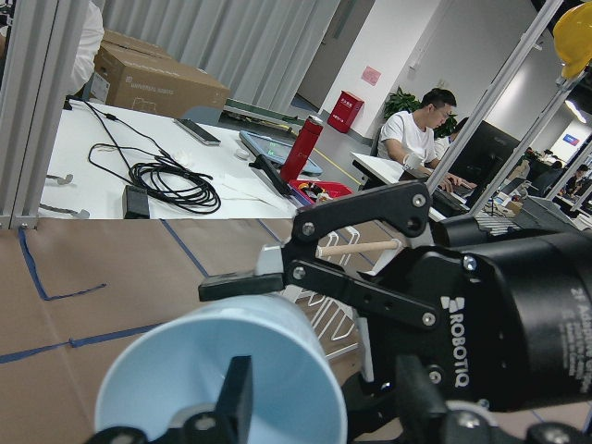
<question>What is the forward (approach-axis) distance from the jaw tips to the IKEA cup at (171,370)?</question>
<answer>1.7 centimetres</answer>
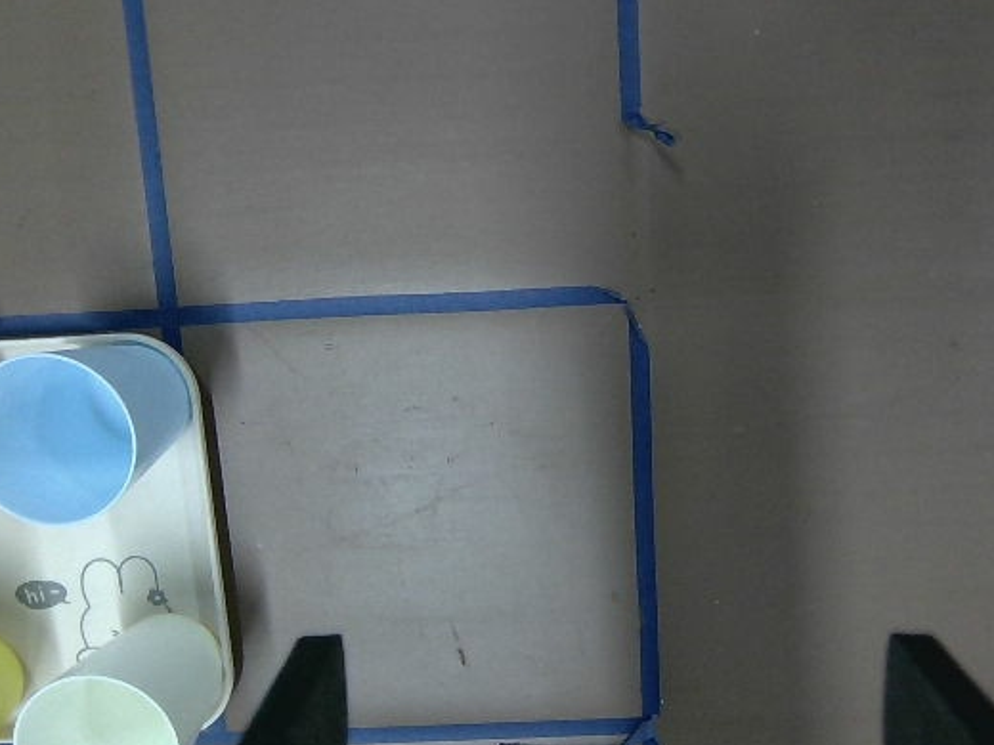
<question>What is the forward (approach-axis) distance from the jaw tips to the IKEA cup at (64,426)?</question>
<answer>27.6 centimetres</answer>
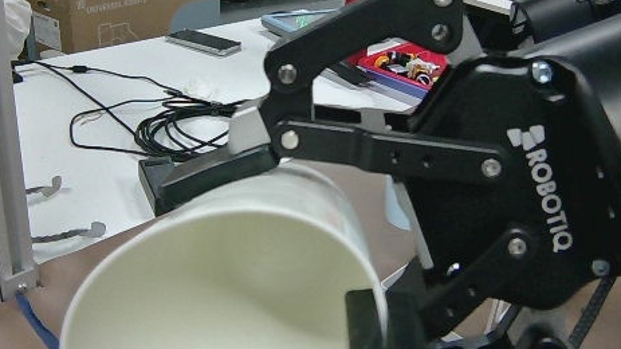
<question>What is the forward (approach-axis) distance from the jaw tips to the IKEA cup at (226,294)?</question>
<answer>4.7 centimetres</answer>
